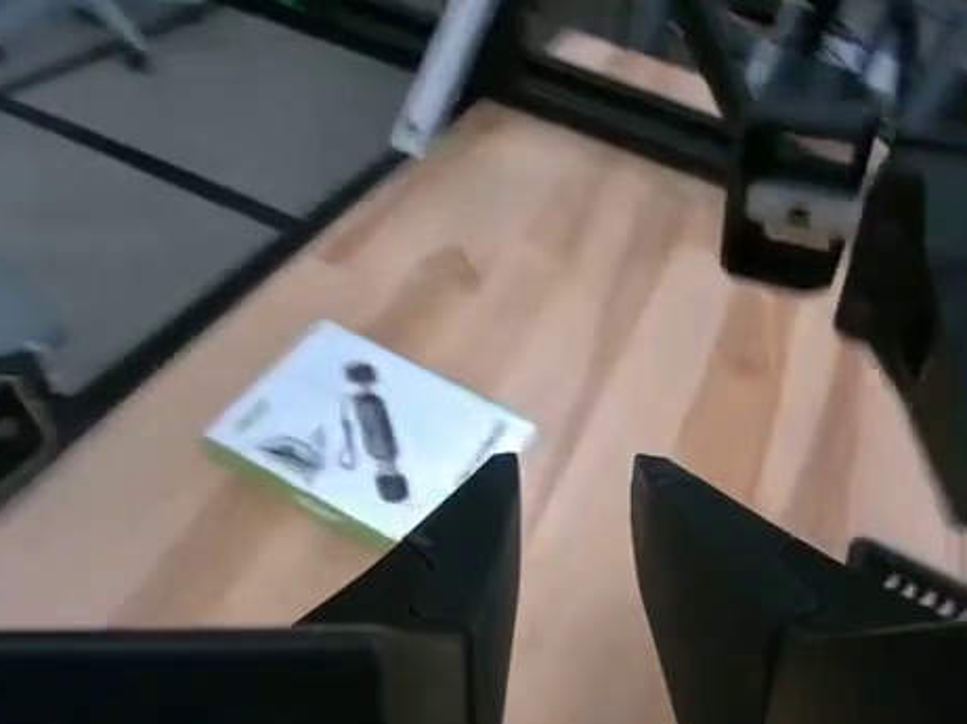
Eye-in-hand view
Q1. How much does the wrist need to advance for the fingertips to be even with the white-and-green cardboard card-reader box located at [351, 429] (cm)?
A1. 16.8 cm

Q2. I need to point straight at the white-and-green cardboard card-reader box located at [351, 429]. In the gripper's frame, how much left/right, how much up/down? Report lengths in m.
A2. 0.084 m left / 0.070 m down

